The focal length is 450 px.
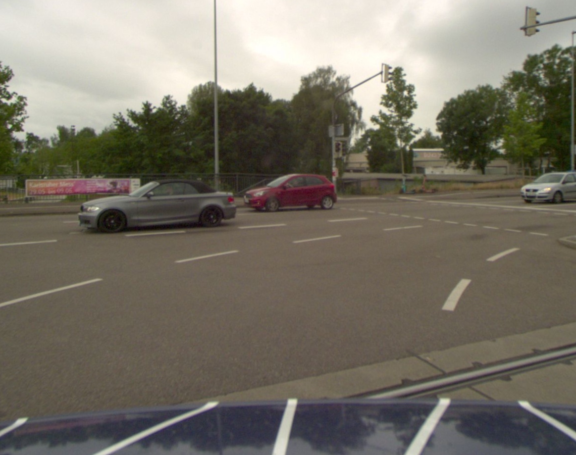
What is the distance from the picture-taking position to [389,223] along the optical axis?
14534 mm

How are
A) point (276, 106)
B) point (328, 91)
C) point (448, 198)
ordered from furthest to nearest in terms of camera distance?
point (276, 106) → point (328, 91) → point (448, 198)

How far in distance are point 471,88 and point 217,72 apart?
50560 mm

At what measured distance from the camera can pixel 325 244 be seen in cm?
1052

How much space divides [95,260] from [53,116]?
16708 mm

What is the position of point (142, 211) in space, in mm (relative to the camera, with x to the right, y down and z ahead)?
(-3818, -462, 11968)

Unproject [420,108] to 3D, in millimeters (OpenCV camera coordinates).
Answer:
(8698, -7799, 28605)

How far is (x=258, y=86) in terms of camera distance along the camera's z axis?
69861 millimetres

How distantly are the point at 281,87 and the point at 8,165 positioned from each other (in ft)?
132

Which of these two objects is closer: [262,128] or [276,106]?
[262,128]

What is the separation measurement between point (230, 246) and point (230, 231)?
256cm

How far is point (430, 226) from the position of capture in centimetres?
1362

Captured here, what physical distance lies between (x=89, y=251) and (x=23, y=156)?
1456 centimetres

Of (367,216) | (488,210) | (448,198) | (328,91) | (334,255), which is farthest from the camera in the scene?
(328,91)

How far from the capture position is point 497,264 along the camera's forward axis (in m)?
8.00

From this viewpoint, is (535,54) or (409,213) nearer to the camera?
(409,213)

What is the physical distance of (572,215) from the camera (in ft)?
53.7

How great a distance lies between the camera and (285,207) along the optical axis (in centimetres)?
1807

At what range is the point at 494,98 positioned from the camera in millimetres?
55390

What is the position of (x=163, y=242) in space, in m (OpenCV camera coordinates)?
(-2.96, 0.32, 10.98)

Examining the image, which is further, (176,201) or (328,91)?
(328,91)

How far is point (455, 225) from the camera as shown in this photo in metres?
13.8

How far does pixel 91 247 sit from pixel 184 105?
1710 inches
